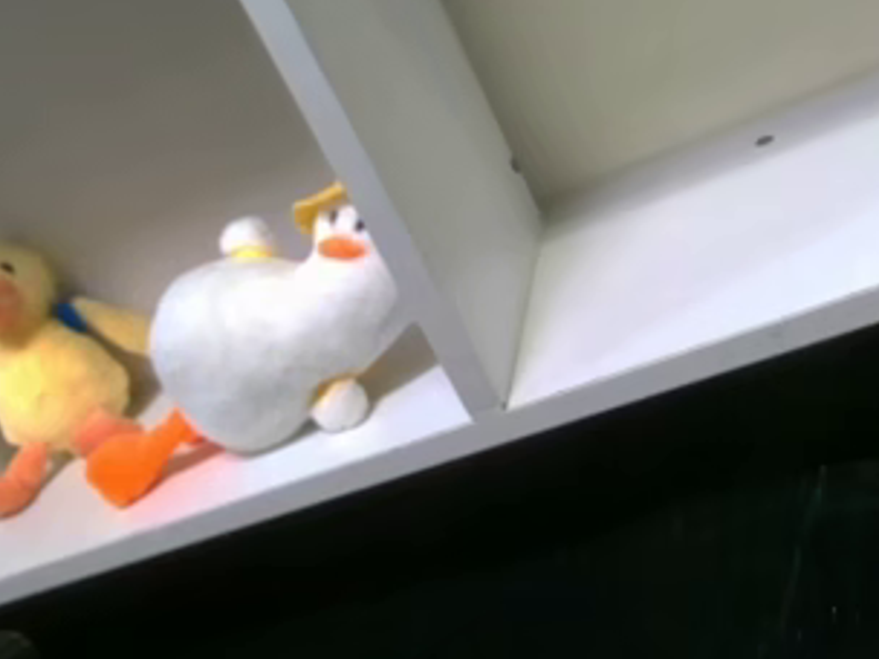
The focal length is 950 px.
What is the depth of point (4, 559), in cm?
41.0
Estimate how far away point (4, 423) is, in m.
0.470
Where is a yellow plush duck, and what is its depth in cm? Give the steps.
Pixel: (44, 377)
Edge pixels: (41, 488), (45, 262)
Size in the image = √((45 - 41)² + (488 - 262)²) = 226 px
Actual size ≈ 11.4 cm
Depth = focal length × actual size / size in the image = 950 × 11.4 / 226 = 47.9 cm
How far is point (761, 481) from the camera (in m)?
0.372
